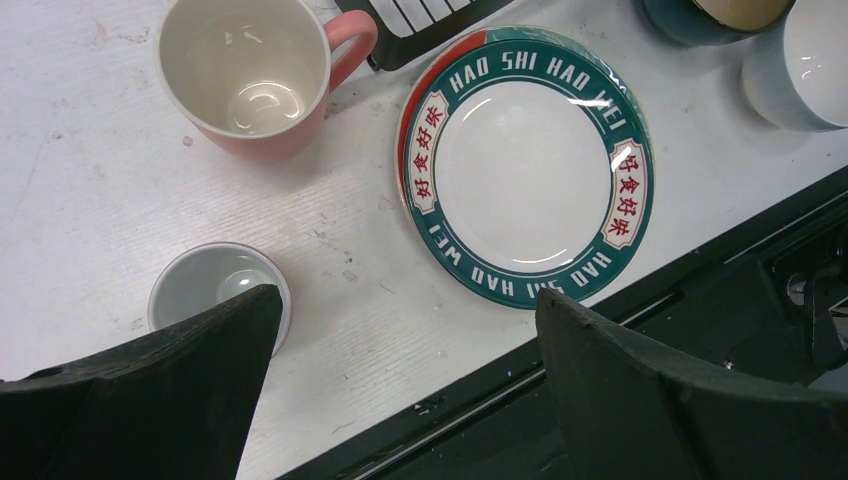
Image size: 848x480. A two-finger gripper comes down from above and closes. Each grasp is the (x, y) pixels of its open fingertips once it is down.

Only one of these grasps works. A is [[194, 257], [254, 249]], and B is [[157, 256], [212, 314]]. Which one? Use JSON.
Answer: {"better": "B", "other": "too_narrow"}

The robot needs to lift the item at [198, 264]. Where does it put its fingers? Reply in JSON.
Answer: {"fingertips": [[218, 225], [230, 281]]}

